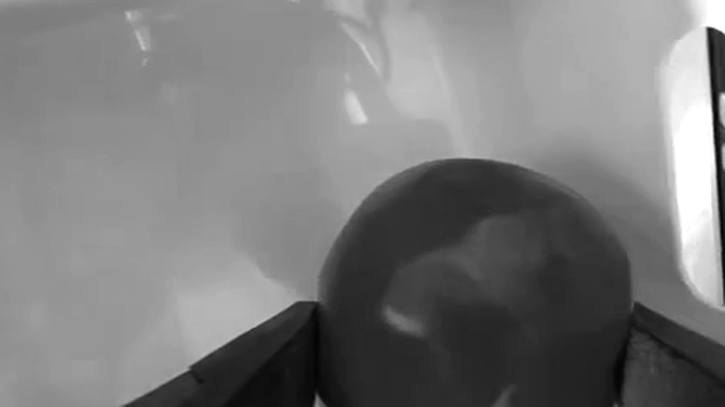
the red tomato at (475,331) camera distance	9 cm
